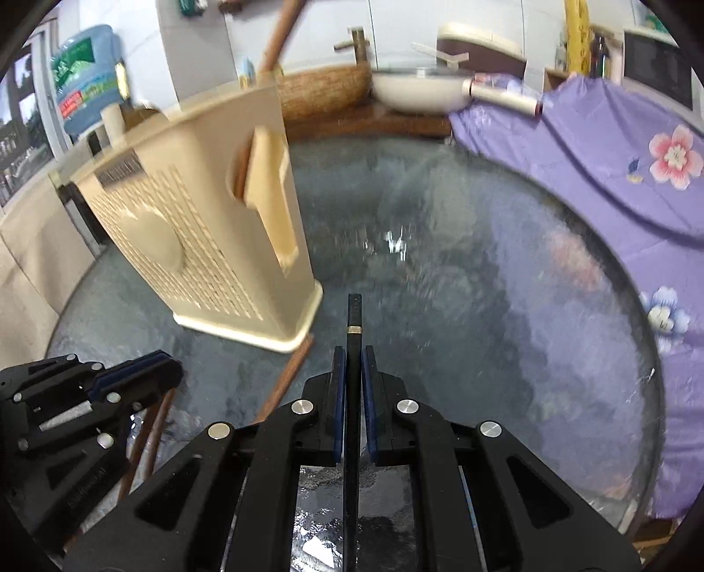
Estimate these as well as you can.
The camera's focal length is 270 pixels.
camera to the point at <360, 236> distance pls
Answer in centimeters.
25.5 centimeters

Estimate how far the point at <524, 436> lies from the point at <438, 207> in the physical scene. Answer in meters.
0.235 meters

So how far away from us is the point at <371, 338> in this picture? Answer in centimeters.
17.8 centimeters

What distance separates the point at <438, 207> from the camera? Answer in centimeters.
27.6 centimeters

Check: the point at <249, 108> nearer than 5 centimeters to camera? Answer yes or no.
No

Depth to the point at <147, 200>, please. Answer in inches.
3.7 inches

